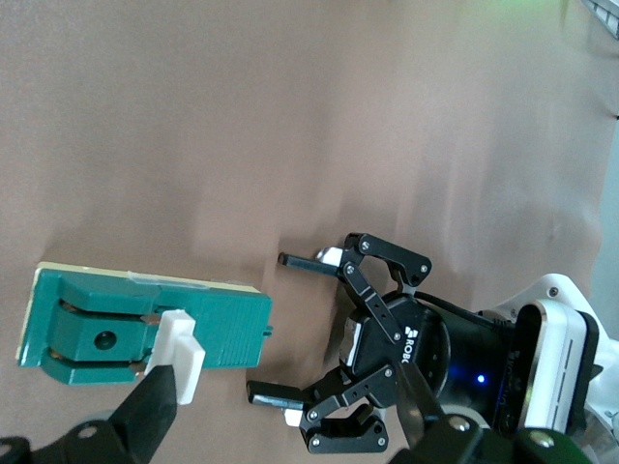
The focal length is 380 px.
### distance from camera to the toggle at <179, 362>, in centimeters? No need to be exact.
15 cm

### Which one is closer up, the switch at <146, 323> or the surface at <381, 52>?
the switch at <146, 323>

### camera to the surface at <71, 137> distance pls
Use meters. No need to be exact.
0.18 m

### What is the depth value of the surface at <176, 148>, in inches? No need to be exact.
8 in

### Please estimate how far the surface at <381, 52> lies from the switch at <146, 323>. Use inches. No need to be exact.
10 in

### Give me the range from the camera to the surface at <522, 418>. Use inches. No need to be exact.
8 in

